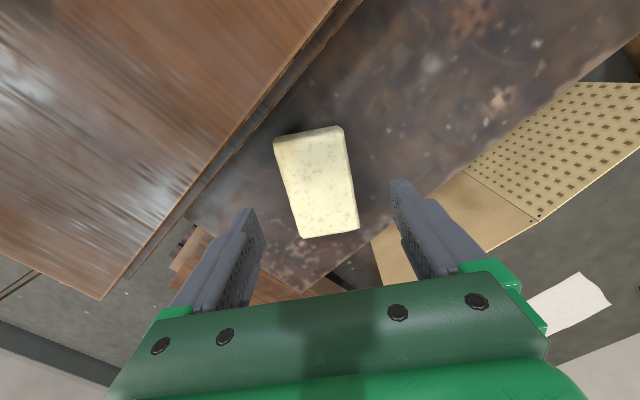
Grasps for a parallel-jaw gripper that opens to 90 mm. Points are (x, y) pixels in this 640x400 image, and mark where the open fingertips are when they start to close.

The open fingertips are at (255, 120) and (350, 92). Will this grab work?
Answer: No

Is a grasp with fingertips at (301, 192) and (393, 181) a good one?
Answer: No

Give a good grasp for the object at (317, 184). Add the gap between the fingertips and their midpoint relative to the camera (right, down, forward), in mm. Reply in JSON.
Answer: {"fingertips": [[278, 188], [362, 171]], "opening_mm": 76, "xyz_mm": [0, -17, 212]}

